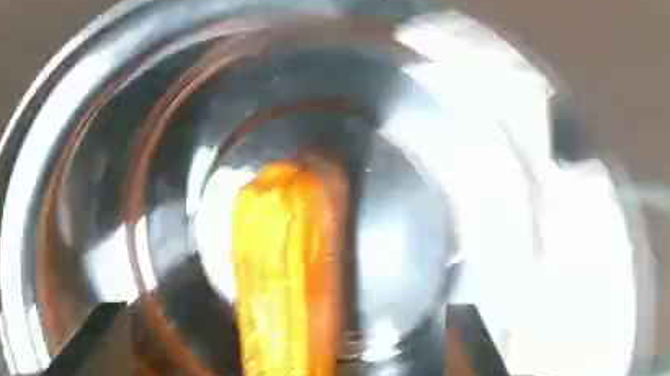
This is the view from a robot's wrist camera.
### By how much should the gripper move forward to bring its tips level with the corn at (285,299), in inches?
About 4.4 in

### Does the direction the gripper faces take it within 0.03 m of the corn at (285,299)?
No

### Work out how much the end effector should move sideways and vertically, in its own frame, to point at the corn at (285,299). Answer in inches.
Left: 0.4 in; down: 1.8 in

